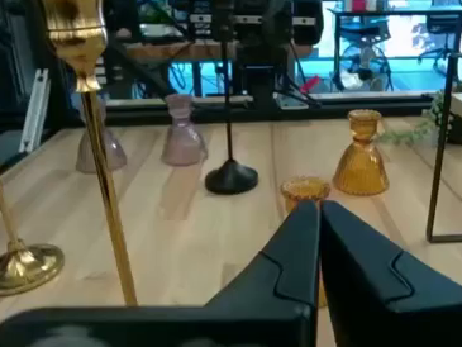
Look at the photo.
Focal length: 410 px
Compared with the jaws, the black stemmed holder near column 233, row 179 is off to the left.
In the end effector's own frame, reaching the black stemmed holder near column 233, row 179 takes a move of 7.6 cm to the left, 15.4 cm down and 36.5 cm forward.
